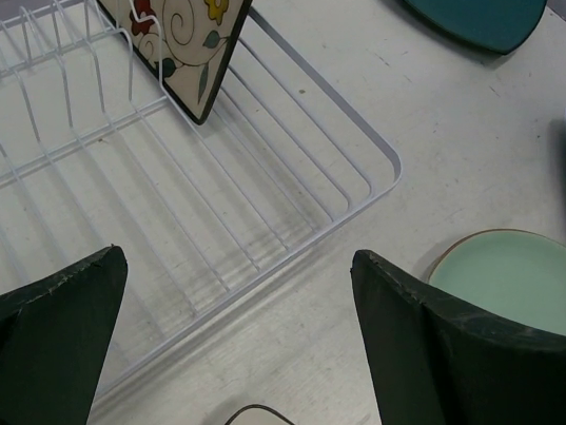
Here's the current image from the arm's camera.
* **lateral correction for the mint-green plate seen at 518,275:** Right.
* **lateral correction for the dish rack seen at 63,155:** Left.
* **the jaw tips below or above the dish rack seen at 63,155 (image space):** Below.
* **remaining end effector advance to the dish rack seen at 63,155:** 0.188 metres.
